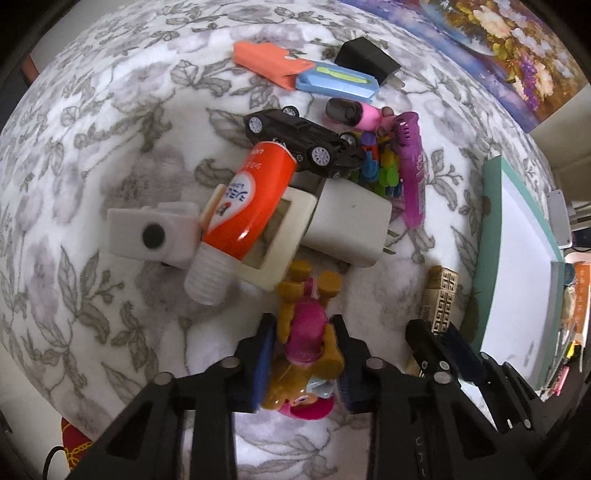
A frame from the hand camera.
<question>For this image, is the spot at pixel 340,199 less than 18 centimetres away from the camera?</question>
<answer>Yes</answer>
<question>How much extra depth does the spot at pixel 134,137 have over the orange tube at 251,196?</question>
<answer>3.1 centimetres</answer>
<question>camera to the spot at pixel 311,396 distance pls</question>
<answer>9.1 centimetres</answer>
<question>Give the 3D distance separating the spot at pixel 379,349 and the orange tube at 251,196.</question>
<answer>12.3 centimetres</answer>
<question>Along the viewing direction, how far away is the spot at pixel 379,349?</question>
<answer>13.7 centimetres</answer>
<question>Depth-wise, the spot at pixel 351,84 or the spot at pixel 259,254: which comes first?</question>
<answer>The spot at pixel 259,254</answer>
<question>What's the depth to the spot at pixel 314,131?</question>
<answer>11.5 centimetres</answer>
